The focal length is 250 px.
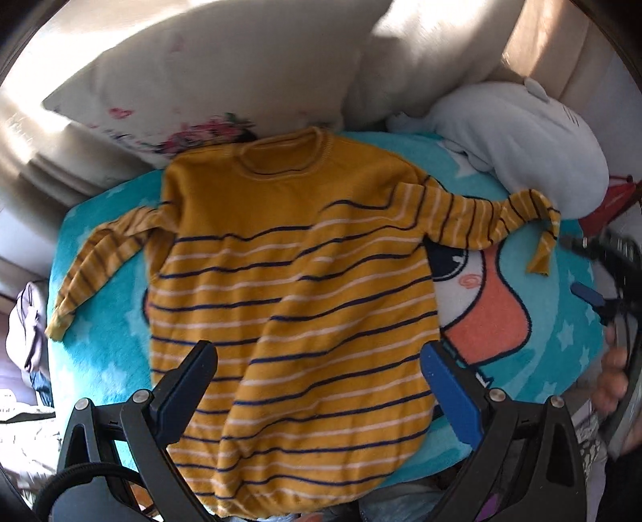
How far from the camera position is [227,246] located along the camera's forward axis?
26.3 centimetres

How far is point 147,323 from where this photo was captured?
258 mm

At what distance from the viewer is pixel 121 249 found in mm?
277

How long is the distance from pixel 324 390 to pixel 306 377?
0.031 metres

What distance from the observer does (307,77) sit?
0.653ft

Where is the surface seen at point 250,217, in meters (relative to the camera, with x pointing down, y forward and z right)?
(-0.063, 0.285, -0.084)

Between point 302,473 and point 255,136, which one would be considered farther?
point 255,136

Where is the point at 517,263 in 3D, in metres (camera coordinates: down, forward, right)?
(-0.009, 0.291, 0.305)

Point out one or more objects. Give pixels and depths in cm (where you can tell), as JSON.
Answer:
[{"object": "yellow striped sweater", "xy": [289, 289], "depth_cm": 24.0}, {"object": "pale pillow", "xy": [180, 80], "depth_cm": 14.9}, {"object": "light blue plush toy", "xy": [533, 145]}, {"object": "turquoise blanket", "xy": [104, 353]}]

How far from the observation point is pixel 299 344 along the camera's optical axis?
0.217 meters

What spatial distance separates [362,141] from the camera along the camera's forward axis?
13.78 inches

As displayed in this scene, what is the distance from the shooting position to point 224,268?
0.258m

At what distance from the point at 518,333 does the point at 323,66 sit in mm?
415

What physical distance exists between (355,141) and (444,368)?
329 mm

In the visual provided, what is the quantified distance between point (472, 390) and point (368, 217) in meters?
0.237

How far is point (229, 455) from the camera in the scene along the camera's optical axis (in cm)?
18.8

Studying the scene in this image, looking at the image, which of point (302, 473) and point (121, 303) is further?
point (121, 303)
